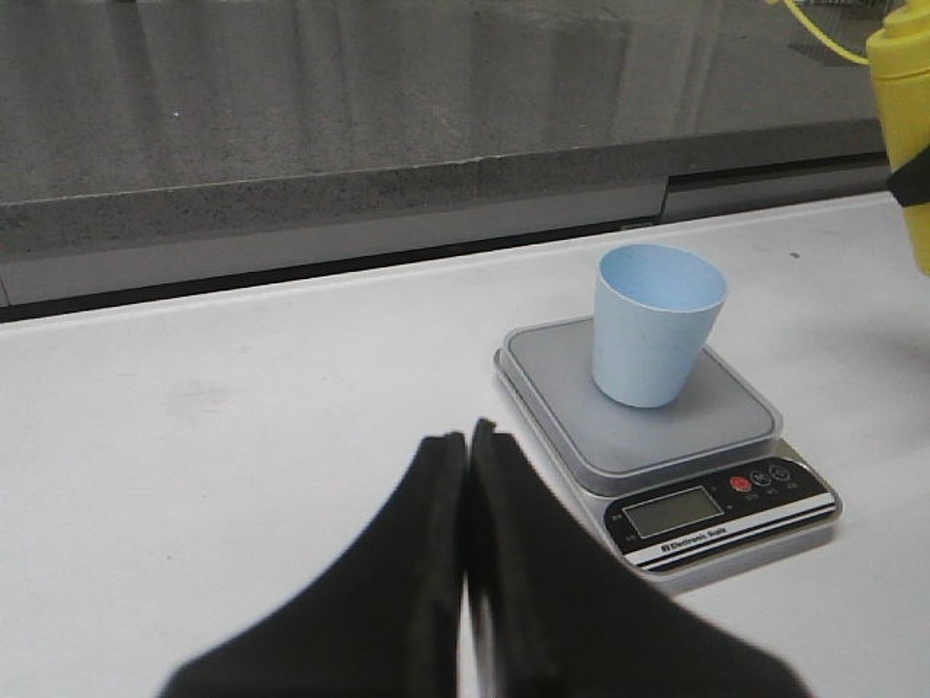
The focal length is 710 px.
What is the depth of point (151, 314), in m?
0.560
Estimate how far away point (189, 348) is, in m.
0.529
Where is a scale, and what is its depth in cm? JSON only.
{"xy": [692, 487], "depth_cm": 41.6}
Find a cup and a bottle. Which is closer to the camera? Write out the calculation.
Cup: pixel (660, 294), depth ≈ 45.8 cm
Bottle: pixel (898, 47), depth ≈ 40.4 cm
Depths: 40.4 < 45.8
Closer to the camera: bottle
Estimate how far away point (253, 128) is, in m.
0.634
